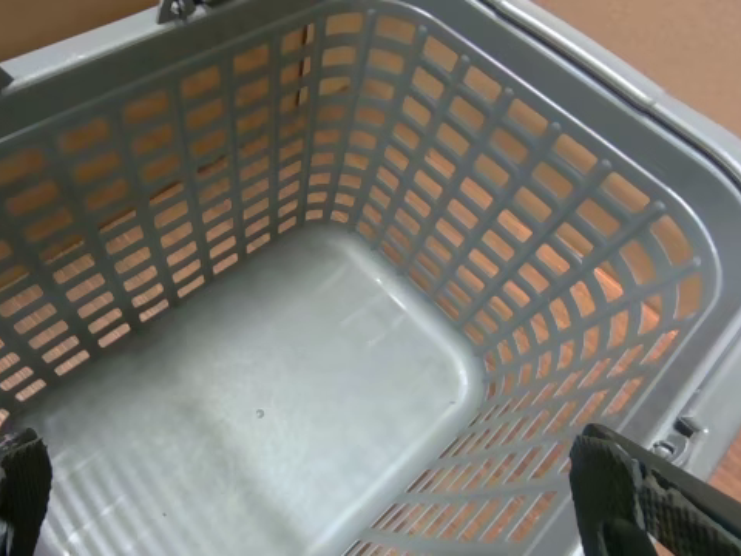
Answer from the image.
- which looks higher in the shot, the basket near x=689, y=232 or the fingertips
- the basket near x=689, y=232
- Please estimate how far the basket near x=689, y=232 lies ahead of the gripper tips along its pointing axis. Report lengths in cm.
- 15.7 centimeters
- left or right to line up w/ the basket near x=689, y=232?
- right
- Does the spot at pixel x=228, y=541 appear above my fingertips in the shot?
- no
